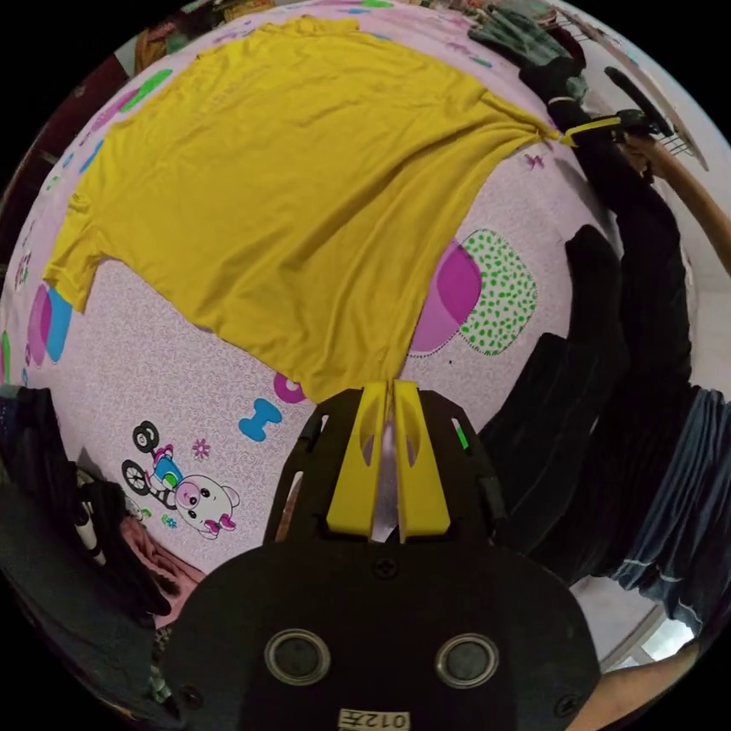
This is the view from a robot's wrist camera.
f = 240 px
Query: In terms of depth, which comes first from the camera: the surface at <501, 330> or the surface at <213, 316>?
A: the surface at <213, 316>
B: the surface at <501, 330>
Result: A
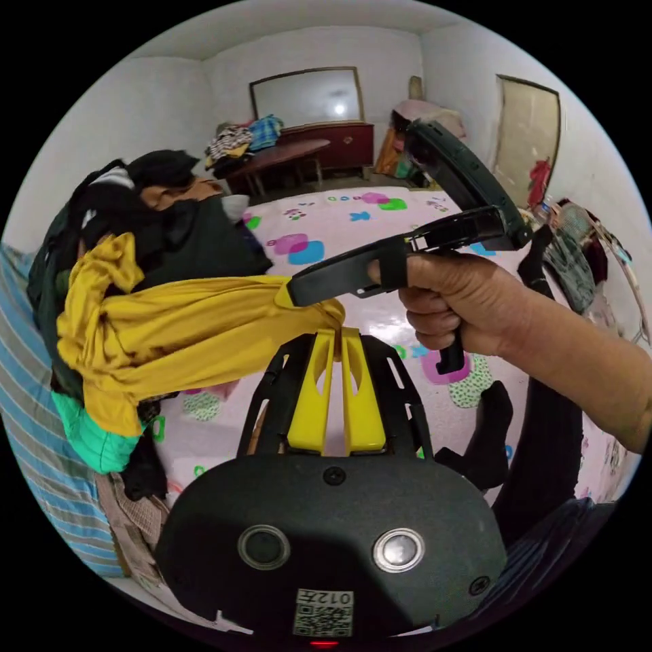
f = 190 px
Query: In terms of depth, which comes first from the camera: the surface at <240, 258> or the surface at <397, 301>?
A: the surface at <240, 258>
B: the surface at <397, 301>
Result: A
